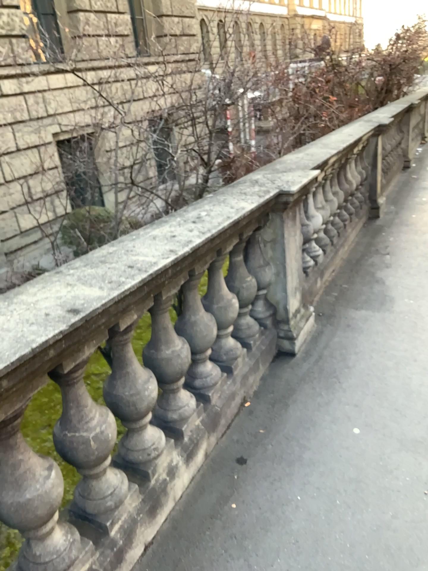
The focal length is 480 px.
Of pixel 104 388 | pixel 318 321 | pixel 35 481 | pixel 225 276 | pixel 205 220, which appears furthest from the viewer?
pixel 318 321

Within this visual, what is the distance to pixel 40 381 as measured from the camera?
120cm

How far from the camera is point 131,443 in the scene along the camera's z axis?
1756 millimetres

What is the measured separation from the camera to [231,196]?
2.36 metres

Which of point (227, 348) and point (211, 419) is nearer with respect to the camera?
point (211, 419)

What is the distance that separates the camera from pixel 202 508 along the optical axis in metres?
1.92

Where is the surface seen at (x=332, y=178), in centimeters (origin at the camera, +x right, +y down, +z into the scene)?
(105, -89, 422)

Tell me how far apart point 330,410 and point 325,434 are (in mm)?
187

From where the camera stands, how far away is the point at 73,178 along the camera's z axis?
2852 mm

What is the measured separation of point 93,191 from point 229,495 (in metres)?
1.91

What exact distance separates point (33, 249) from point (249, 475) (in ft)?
5.12

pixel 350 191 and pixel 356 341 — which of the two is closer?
pixel 356 341

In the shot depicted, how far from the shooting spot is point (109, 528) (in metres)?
1.60

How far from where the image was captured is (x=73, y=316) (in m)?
1.22

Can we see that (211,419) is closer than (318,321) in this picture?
Yes

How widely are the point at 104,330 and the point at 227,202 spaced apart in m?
1.05

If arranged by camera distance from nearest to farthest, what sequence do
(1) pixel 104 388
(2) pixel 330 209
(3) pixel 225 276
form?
(1) pixel 104 388, (3) pixel 225 276, (2) pixel 330 209

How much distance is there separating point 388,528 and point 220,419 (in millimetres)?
842

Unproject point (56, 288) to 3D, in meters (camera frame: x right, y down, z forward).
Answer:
(-0.46, 0.02, 1.39)

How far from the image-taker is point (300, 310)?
303 centimetres

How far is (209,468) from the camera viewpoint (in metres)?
2.12

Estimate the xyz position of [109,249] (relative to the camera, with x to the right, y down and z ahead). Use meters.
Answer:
(-0.37, -0.11, 1.71)

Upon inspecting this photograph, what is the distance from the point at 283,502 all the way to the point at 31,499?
1035mm
